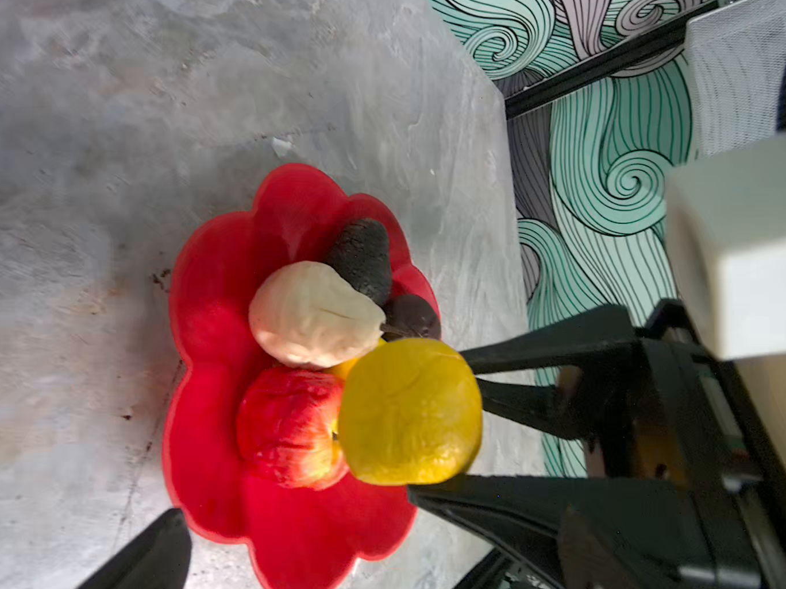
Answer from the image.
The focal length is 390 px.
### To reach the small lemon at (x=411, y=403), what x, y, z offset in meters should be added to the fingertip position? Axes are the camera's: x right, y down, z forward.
(0.011, -0.020, 0.025)

